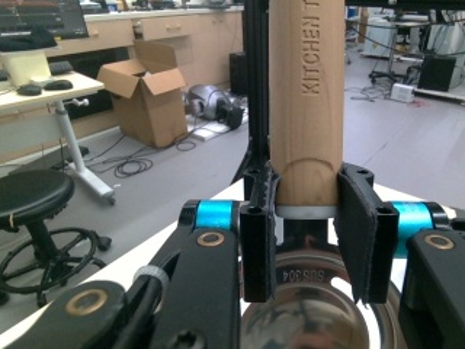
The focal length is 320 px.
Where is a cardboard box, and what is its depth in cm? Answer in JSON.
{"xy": [143, 80], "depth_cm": 201.3}
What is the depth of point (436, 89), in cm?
349.8
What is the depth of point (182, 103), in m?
2.340
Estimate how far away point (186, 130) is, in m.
2.450
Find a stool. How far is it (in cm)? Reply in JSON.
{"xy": [21, 199], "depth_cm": 99.5}
